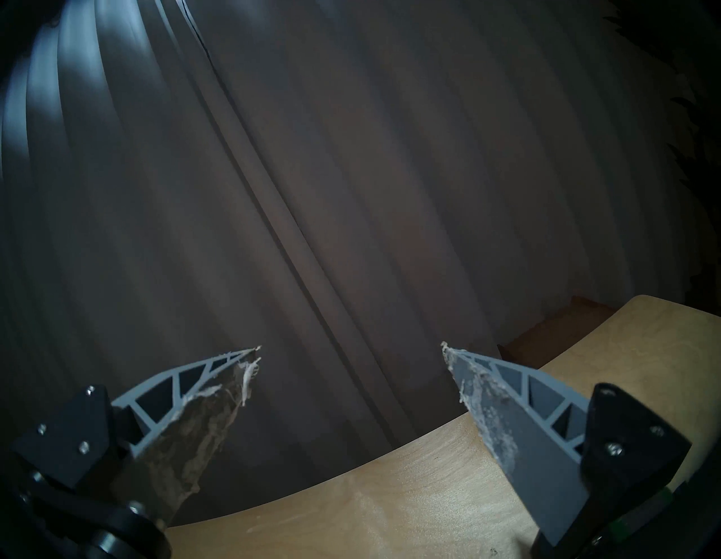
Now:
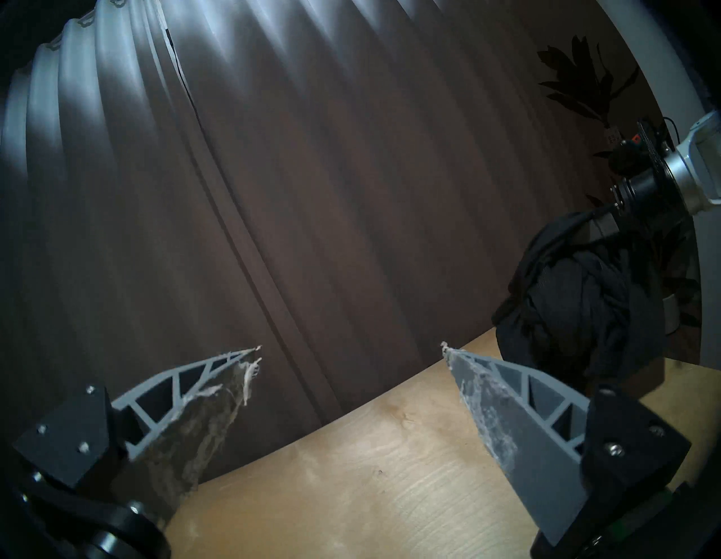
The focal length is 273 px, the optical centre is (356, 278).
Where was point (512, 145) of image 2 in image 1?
[590, 79]
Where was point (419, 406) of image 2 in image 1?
hidden
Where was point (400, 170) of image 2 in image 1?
[464, 104]
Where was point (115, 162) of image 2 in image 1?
[120, 125]
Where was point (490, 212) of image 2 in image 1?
[574, 157]
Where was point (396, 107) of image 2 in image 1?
[451, 29]
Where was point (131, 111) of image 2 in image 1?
[135, 67]
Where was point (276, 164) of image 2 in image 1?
[307, 104]
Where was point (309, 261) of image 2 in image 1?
[354, 224]
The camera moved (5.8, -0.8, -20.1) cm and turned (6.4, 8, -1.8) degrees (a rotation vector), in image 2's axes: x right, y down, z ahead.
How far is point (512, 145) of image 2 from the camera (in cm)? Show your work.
In image 1: (590, 79)
Lens distortion: too large to triangulate
Depth by eye ≈ 119.1 cm
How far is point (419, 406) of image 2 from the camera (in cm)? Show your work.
In image 1: hidden, so can't triangulate
Depth by eye ≈ 48.5 cm
